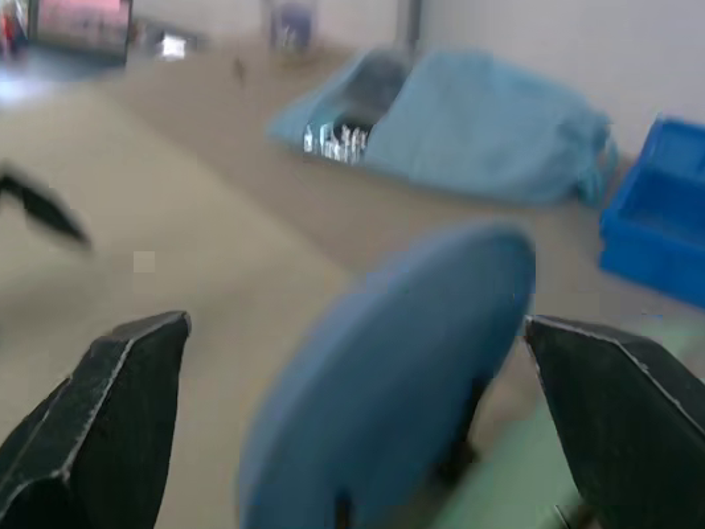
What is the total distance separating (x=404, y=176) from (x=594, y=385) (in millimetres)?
454

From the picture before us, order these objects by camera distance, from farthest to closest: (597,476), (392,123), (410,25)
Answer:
(410,25)
(392,123)
(597,476)

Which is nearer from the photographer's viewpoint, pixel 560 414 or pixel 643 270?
pixel 560 414

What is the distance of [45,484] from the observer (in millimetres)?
53

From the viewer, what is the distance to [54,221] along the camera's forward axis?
0.343 metres

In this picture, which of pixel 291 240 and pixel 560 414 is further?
pixel 291 240

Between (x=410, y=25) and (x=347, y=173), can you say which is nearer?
(x=347, y=173)

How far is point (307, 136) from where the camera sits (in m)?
0.563

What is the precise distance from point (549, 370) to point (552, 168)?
1.427ft

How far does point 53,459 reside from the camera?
0.055 m

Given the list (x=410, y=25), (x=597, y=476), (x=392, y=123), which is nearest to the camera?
(x=597, y=476)

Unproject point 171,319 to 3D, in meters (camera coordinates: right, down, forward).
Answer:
(-0.032, 0.010, 0.091)

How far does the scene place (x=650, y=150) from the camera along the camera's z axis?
53.1cm

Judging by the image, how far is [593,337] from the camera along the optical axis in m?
0.083

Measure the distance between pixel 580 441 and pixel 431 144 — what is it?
475 millimetres

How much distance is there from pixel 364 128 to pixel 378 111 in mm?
41

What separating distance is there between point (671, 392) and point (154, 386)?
0.072 meters

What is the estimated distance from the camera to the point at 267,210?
522 millimetres

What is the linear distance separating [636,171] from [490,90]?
172mm

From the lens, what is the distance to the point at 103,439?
6.1 cm

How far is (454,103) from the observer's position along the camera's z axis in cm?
57.8

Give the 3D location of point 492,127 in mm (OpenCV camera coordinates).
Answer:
(139, -136, 532)

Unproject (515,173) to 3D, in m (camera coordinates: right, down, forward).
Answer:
(0.149, -0.083, 0.492)
